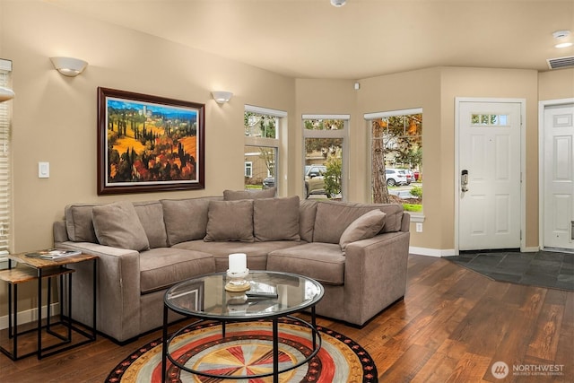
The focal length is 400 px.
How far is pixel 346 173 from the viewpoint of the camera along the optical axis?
6.14 metres

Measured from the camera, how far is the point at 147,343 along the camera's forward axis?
262cm

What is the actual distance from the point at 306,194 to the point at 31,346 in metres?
4.07

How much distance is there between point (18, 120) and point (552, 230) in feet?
21.0

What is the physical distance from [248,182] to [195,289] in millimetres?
3021

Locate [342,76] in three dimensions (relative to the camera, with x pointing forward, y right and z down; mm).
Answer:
(5785, 798, -1662)

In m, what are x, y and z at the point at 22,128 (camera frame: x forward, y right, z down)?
(3.01, -1.99, -0.47)

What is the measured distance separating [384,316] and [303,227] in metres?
1.20

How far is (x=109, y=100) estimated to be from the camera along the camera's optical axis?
3572 mm

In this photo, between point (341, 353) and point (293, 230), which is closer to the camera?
point (341, 353)

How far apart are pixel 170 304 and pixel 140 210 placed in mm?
1660

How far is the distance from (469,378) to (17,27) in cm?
382

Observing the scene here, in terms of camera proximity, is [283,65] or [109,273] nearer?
[109,273]

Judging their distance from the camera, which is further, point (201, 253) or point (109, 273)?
point (201, 253)

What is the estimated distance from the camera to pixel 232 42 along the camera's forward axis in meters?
4.18

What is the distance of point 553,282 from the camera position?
4.05 m

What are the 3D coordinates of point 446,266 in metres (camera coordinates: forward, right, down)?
(4.75, 1.89, 0.90)

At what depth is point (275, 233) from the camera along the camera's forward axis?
12.6 ft

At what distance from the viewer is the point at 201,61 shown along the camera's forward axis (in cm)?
445

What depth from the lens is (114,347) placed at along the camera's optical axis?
101 inches

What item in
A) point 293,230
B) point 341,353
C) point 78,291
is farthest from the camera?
point 293,230

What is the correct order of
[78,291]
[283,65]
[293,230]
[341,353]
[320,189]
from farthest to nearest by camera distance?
[320,189] > [283,65] > [293,230] > [78,291] > [341,353]

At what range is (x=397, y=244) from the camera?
3336 millimetres
